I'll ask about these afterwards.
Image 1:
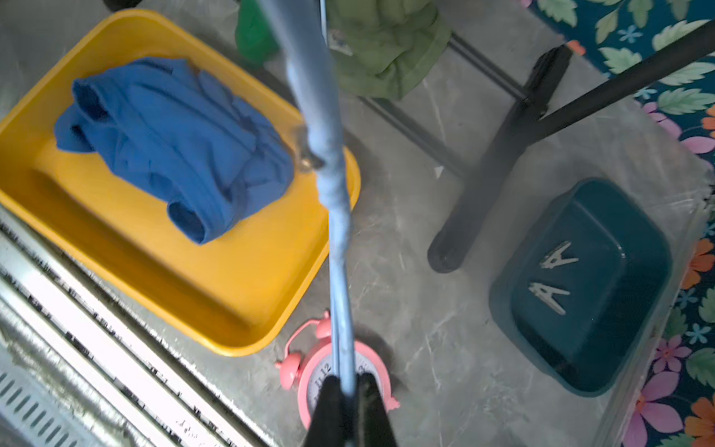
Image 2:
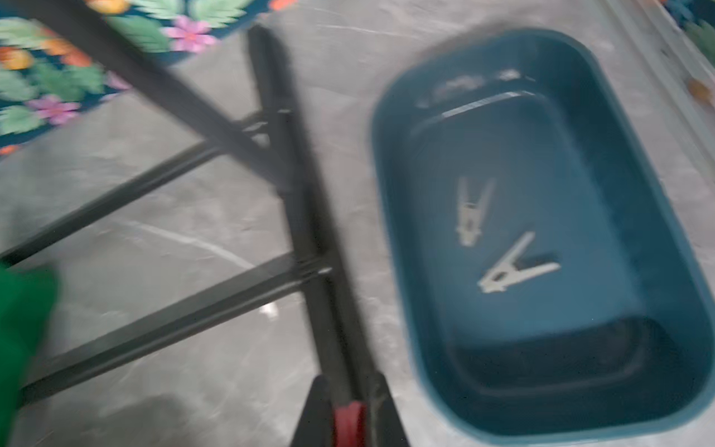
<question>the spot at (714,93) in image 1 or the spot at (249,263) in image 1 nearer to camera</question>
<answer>spot at (249,263) in image 1</answer>
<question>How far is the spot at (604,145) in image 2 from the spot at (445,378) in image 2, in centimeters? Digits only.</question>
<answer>18.7</answer>
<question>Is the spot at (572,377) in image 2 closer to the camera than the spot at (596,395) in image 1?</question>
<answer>Yes</answer>
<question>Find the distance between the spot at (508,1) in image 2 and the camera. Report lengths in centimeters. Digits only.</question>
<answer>36.1</answer>
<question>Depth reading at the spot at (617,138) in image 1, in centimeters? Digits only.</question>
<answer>61.4</answer>
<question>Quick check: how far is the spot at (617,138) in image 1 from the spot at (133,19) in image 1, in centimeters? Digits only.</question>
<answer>71.5</answer>
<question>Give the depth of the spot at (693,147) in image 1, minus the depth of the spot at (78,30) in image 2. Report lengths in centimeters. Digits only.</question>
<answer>51.9</answer>
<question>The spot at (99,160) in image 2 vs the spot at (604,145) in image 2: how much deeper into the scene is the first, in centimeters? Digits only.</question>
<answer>22.0</answer>
